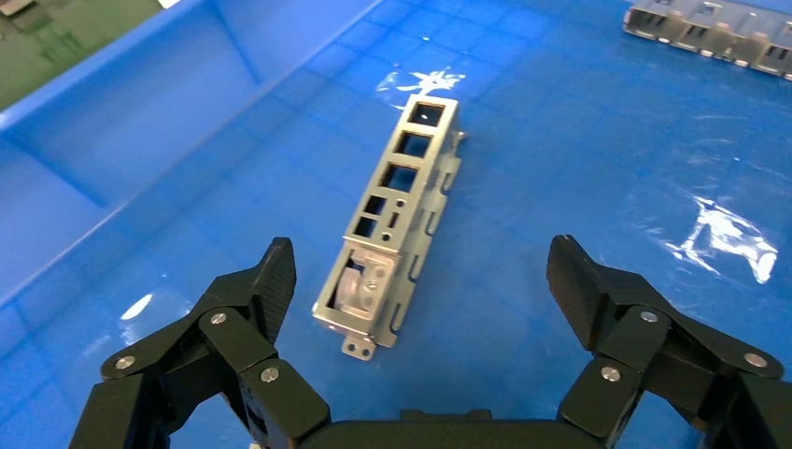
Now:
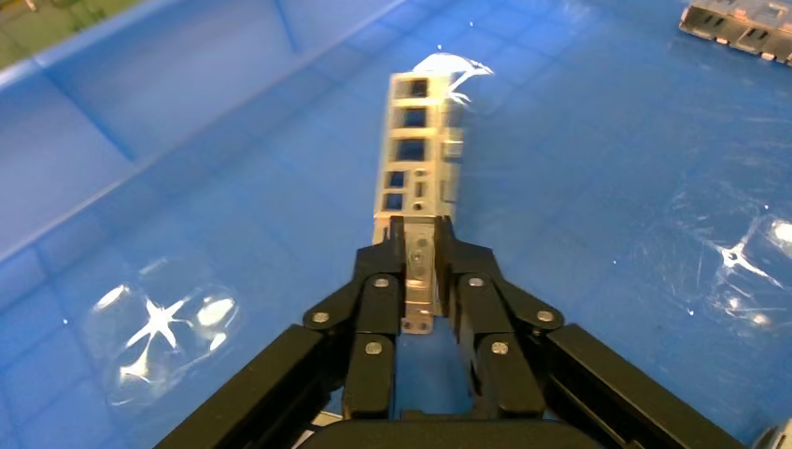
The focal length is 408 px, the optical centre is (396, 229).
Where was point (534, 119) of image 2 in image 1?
[491, 132]
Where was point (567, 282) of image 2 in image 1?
[530, 293]
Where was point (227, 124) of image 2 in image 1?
[195, 161]
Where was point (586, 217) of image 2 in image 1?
[544, 227]
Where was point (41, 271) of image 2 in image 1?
[23, 327]
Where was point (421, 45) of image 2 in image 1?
[378, 64]
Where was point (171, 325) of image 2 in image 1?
hidden
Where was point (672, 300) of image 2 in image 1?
hidden
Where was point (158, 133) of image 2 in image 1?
[126, 177]
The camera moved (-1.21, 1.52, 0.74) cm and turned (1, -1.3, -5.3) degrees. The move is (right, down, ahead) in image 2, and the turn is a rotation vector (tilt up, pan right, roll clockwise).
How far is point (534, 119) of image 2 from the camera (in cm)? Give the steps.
In image 1: (491, 132)
Lens distortion: small
Corrected for the turn = (491, 132) rotated by (-1, 1.3, 5.3) degrees = (509, 149)
Parallax in y = 149 - 119 = 30 px
Pixels from centre = 149 - 229 = -80 px
Depth = (focal length × move down - pixels from centre × move ahead) / parallax = (408 × 1.52 - (-80) × 0.74) / 30 = (620.16 - (-59.2)) / 30 = 679.36 / 30 = 22.6 cm
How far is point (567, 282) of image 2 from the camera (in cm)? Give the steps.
In image 1: (530, 293)
Lens distortion: small
Corrected for the turn = (530, 293) rotated by (-1, 1.3, 5.3) degrees = (534, 314)
Parallax in x = 534 - 567 = -33 px
Pixels from centre = 534 - 396 = 138 px
Depth = (focal length × move right - pixels from centre × move ahead) / parallax = (408 × (-1.21) - 138 × 0.74) / (-33) = (-493.68 - 102.12) / (-33) = -595.8 / (-33) = 18.1 cm
